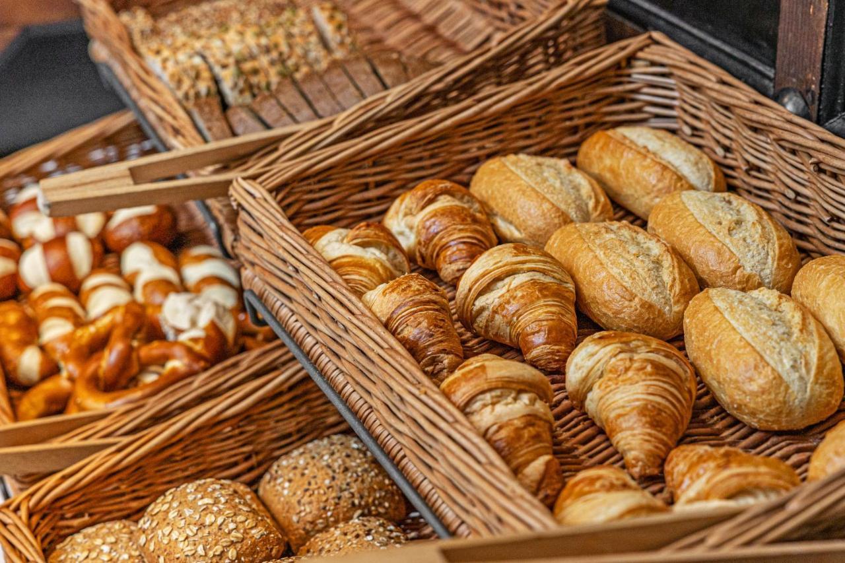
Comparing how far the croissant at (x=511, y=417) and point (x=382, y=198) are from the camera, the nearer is the croissant at (x=511, y=417).
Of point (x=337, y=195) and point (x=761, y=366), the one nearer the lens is point (x=761, y=366).
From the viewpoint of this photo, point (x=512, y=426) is 31.5 inches away.
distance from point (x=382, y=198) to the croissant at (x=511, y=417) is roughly 12.9 inches
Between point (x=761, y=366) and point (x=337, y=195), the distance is 15.5 inches.
